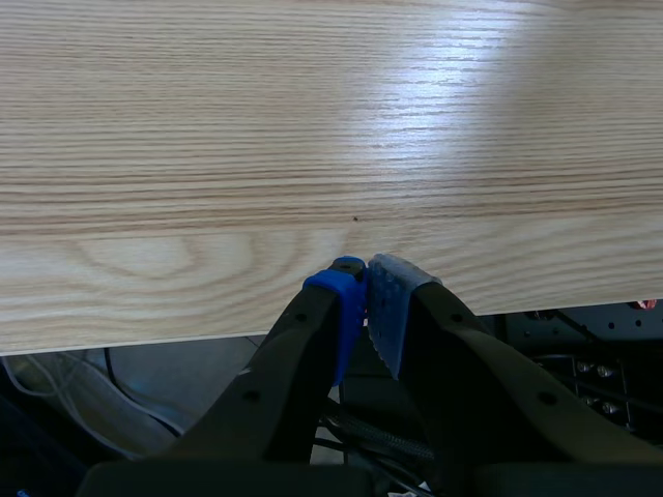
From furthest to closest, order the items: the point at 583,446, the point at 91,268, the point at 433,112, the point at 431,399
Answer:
the point at 433,112 > the point at 91,268 > the point at 431,399 > the point at 583,446

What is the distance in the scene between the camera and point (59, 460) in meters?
0.69

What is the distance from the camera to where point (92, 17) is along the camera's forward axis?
13.9 centimetres

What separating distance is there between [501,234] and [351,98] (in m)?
0.07

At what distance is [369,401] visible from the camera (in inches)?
13.84

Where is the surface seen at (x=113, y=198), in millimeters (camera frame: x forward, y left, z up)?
(133, 73, 19)

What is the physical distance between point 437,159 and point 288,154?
0.06 meters

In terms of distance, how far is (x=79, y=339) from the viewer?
0.13 metres

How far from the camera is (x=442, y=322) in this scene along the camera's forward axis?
89 mm

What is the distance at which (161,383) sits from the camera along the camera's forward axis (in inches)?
30.85

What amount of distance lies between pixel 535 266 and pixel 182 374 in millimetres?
772

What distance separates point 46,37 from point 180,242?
0.272 ft

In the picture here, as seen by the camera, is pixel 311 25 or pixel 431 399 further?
pixel 311 25

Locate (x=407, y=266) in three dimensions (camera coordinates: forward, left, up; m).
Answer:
(0.117, -0.021, -0.003)

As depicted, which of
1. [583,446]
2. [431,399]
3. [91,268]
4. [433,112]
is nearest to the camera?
[583,446]

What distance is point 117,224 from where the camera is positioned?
133 millimetres

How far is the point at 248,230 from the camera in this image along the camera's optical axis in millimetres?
139

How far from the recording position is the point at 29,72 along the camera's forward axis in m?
0.13

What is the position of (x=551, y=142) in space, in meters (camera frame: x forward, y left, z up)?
(0.159, -0.085, 0.045)

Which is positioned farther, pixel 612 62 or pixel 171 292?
pixel 612 62

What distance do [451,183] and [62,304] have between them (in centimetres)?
13.8

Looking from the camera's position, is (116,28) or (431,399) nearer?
(431,399)

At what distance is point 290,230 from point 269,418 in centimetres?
8.6
